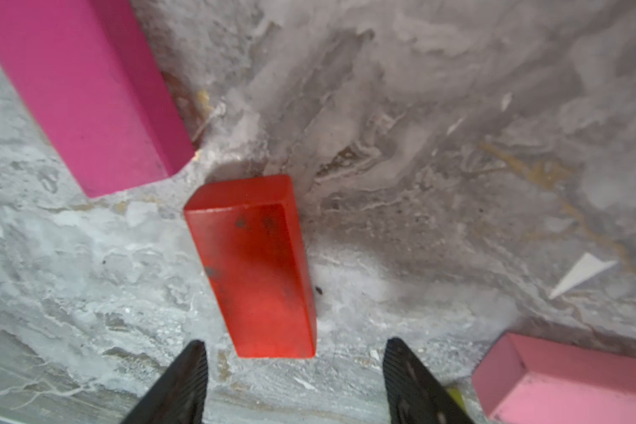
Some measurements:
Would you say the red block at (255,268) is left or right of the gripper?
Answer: left
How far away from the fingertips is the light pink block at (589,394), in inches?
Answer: 3.7
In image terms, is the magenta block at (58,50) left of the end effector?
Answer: yes
